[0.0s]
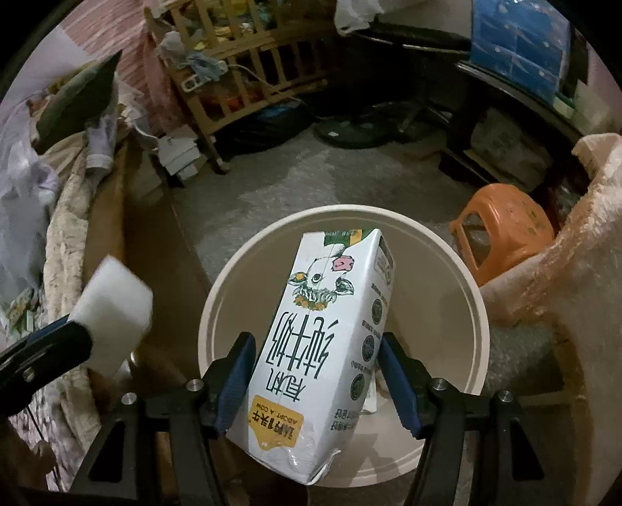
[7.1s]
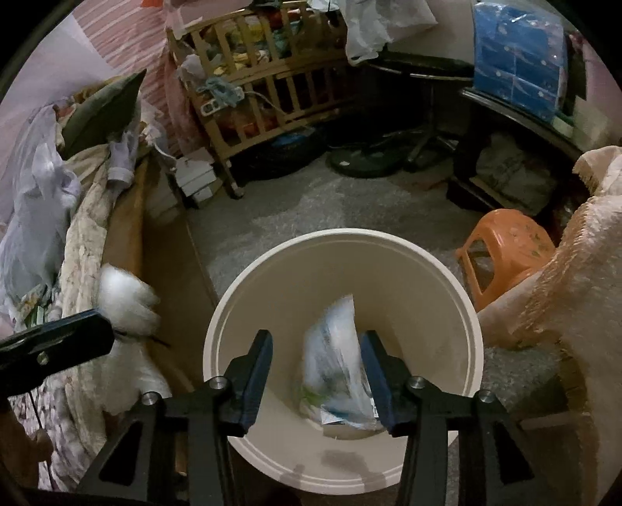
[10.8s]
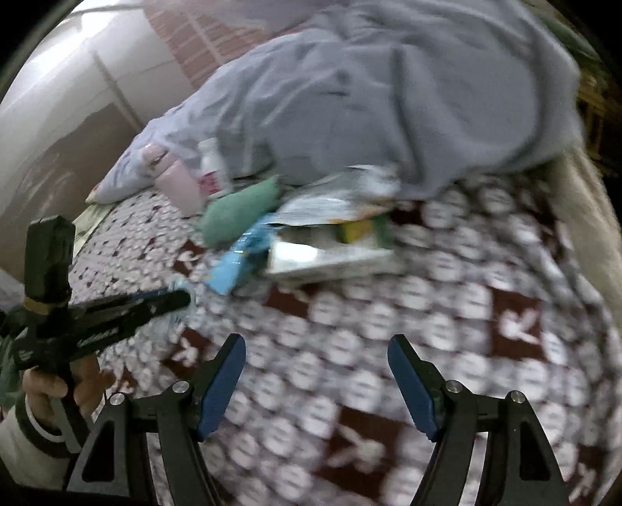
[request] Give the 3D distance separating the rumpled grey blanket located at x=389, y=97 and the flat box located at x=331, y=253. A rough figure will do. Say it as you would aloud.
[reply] Six inches.
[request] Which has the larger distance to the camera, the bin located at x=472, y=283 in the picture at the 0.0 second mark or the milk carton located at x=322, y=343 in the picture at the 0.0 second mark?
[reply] The bin.
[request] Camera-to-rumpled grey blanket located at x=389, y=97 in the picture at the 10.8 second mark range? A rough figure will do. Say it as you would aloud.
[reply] Six inches.
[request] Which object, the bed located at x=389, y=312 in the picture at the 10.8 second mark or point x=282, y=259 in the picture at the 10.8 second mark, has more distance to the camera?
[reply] Point x=282, y=259 in the picture at the 10.8 second mark.
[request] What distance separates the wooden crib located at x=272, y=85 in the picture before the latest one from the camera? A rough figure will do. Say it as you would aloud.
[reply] Twenty-nine inches.
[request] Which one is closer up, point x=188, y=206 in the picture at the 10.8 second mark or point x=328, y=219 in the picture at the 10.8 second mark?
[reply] Point x=328, y=219 in the picture at the 10.8 second mark.
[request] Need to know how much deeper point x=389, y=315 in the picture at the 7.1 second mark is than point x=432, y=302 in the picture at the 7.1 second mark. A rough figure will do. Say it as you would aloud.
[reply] Four inches.
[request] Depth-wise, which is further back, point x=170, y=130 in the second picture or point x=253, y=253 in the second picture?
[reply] Point x=170, y=130 in the second picture.
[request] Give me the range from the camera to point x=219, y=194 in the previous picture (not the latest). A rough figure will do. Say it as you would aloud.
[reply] Forty-one inches.
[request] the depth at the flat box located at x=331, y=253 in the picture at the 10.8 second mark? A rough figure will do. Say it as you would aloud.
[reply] Seven inches.
